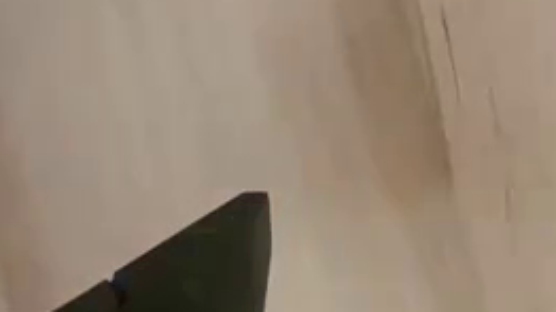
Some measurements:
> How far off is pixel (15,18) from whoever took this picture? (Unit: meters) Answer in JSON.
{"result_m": 0.214}
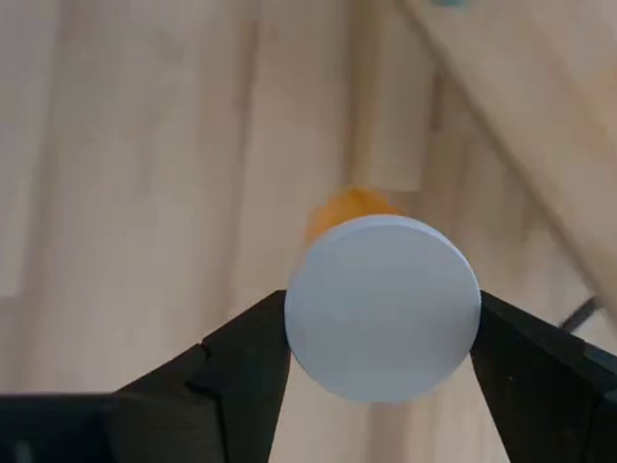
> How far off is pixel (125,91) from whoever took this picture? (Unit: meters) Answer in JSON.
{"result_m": 0.308}
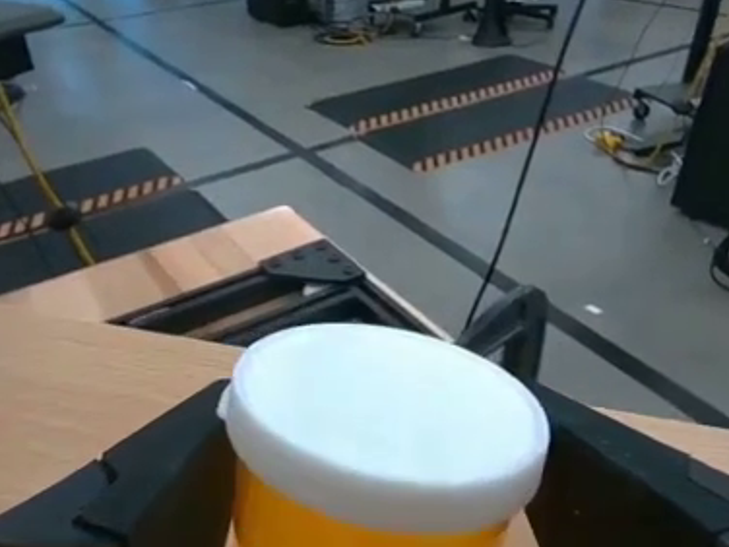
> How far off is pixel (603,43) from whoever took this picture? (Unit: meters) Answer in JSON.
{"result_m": 3.841}
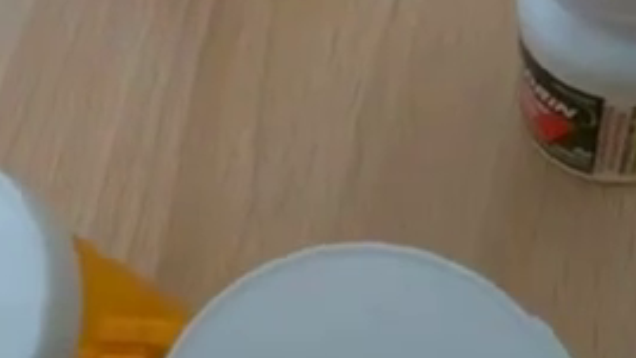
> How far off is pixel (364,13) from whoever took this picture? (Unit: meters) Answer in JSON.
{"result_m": 0.167}
